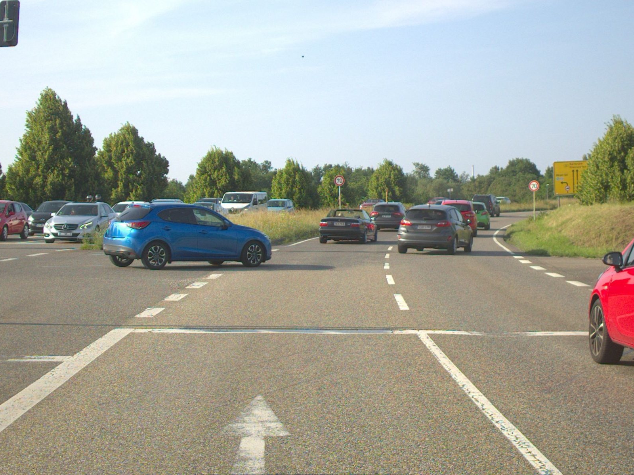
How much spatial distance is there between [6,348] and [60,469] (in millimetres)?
6513

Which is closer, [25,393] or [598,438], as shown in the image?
[598,438]

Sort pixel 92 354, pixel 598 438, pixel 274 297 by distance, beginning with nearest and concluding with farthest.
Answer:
pixel 598 438
pixel 92 354
pixel 274 297

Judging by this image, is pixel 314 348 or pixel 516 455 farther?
pixel 314 348

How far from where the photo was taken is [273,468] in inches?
307

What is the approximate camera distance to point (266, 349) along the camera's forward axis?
14114mm

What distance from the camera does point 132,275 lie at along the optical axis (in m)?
26.9

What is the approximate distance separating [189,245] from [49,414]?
20.4m

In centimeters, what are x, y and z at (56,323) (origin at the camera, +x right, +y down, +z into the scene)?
(-325, 107, 1685)

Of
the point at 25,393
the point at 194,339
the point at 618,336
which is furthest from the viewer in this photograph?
the point at 194,339

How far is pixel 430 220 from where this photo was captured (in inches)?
1534

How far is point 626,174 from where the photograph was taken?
72777 mm

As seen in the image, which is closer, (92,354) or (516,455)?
(516,455)

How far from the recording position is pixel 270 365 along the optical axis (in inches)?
498

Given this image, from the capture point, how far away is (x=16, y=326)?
53.5 ft

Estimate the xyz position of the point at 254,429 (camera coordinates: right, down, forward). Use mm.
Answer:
(-419, 1285, 9145)

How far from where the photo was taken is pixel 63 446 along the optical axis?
28.0 ft

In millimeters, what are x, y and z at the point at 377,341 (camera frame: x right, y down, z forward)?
(670, 1143, 15003)

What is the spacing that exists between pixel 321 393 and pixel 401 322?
668cm

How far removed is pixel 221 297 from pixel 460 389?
10.7 m

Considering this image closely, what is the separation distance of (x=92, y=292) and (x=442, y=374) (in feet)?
36.7

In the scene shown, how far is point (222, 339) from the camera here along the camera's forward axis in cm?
1513

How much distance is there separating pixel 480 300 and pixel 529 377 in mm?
9541
